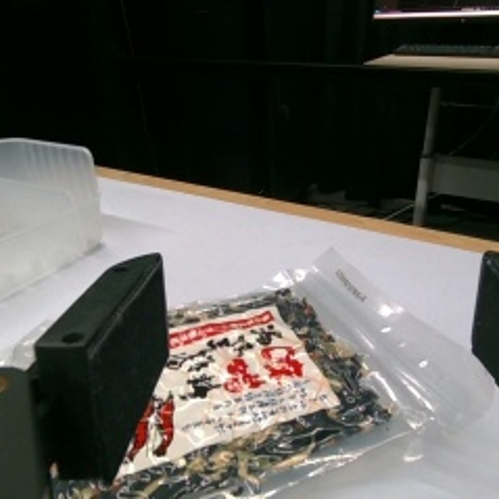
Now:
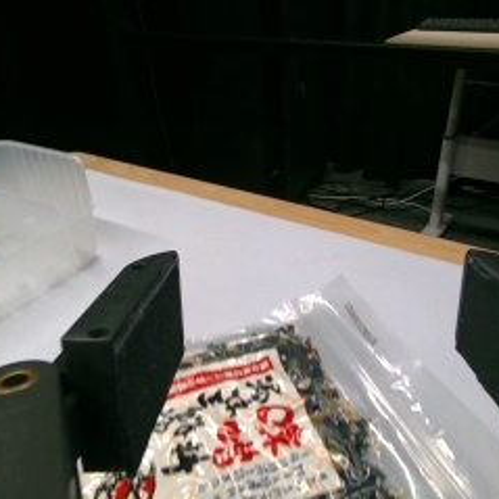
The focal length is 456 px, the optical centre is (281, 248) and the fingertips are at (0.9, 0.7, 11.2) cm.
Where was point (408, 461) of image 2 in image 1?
[397, 384]
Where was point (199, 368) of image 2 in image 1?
[206, 321]
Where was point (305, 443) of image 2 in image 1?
[306, 374]
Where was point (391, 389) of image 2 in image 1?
[380, 332]
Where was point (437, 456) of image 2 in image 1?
[423, 379]
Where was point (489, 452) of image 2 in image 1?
[470, 371]
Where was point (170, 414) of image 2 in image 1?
[183, 355]
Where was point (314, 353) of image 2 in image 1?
[309, 309]
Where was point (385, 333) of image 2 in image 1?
[372, 289]
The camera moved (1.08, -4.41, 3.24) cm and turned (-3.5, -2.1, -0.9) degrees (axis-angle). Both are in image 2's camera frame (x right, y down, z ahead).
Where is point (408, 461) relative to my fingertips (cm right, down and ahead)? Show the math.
Same point in image 1: (397, 384)
Lens distortion: small
Without the rotation = (397, 384) rotated by (3.5, 2.1, 0.9) degrees = (411, 357)
Disparity in y = 357 - 461 = -104 px
Pixels from centre = 357 - 248 = 109 px
Depth = (focal length · move down - pixels from centre · move ahead) / disparity = (456 · (-4.41) - 109 · 3.24) / (-104) = (-2010.96 - 353.16) / (-104) = -2364.12 / (-104) = 22.7 cm
Right of the camera = (x - centre x) · depth / focal length = (408 - 281) · 22.7 / 456 = 6.3 cm
Down from the camera = (y - centre y) · depth / focal length = (461 - 248) · 22.7 / 456 = 10.6 cm
From the fingertips = (right, down, depth) - fingertips = (6.3, 10.6, 22.7) - (0.9, 0.7, 11.2) = (5.4, 9.9, 11.5) cm
Is that point where the fingertips would close? no
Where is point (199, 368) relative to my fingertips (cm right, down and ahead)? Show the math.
Same point in image 1: (206, 321)
Lens distortion: small
Without the rotation = (206, 321) rotated by (3.5, 2.1, 0.9) degrees = (223, 291)
Disparity in y = 291 - 368 = -77 px
Pixels from centre = 291 - 248 = 43 px
Depth = (focal length · move down - pixels from centre · move ahead) / disparity = (456 · (-4.41) - 43 · 3.24) / (-77) = (-2010.96 - 139.32) / (-77) = -2150.28 / (-77) = 27.9 cm
Right of the camera = (x - centre x) · depth / focal length = (199 - 281) · 27.9 / 456 = -5.0 cm
Down from the camera = (y - centre y) · depth / focal length = (368 - 248) · 27.9 / 456 = 7.3 cm
From the fingertips = (right, down, depth) - fingertips = (-5.0, 7.3, 27.9) - (0.9, 0.7, 11.2) = (-5.9, 6.6, 16.7) cm
Is that point where the fingertips would close? no
